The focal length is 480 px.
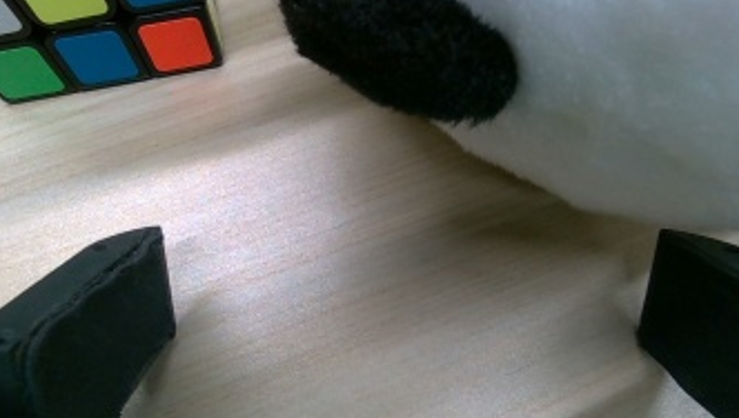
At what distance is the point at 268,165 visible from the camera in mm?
114

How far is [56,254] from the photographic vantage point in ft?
0.34

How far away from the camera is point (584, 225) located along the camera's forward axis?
4.24 inches

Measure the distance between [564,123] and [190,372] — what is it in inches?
3.12

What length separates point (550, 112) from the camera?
6.1 cm

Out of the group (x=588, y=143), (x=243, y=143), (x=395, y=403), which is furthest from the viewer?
(x=243, y=143)

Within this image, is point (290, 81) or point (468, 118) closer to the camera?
point (468, 118)

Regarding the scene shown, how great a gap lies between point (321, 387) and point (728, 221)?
0.07m

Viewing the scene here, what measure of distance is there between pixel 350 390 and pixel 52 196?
0.08m

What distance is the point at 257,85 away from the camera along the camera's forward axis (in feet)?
0.41

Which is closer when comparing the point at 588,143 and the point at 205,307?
the point at 588,143

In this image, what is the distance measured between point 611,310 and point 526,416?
0.03 metres

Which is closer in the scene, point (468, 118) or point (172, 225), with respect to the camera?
point (468, 118)

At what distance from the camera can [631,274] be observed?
102mm

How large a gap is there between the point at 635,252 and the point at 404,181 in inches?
2.07

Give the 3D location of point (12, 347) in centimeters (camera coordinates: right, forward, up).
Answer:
(-4.0, 5.3, -1.6)

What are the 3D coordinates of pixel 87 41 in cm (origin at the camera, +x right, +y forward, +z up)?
(-6.5, 11.0, 3.9)

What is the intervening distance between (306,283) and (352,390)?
24 millimetres

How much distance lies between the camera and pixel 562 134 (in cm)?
6.4

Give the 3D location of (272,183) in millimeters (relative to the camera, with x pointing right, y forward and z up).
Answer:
(-22, 112, 6)

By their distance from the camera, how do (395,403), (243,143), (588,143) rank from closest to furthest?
(588,143) < (395,403) < (243,143)

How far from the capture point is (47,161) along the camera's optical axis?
114mm

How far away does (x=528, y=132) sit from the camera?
2.63 inches
